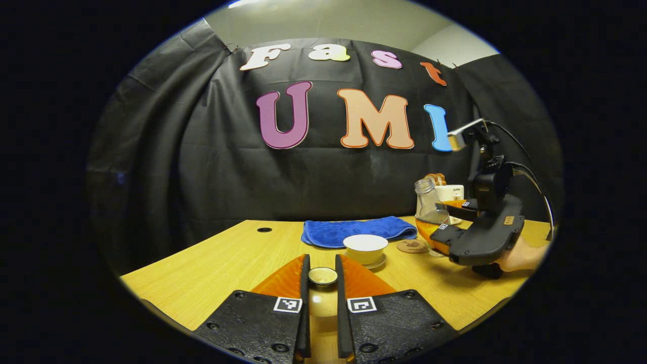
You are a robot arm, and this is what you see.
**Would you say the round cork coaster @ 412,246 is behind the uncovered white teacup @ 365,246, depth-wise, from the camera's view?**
Yes

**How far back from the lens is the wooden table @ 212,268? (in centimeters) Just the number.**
22.1

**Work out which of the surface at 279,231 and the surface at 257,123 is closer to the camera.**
surface at 279,231

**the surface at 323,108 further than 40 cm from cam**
Yes

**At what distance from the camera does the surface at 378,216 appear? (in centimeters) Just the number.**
66.5

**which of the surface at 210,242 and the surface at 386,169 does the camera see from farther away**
surface at 386,169

